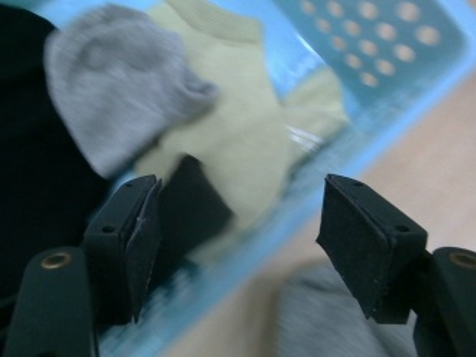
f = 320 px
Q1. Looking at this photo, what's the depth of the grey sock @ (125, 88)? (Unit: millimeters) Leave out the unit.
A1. 177

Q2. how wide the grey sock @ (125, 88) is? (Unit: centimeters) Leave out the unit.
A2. 7.5

